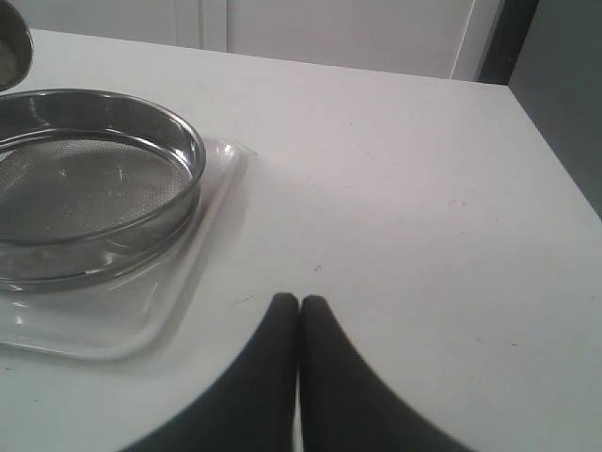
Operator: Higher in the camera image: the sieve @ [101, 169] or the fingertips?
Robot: The sieve @ [101, 169].
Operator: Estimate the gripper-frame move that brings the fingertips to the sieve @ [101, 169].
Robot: 17.2 cm to the left / 4.1 cm down / 29.9 cm forward.
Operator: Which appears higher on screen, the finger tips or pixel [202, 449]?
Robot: The finger tips.
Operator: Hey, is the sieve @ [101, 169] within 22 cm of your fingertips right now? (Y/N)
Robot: N.
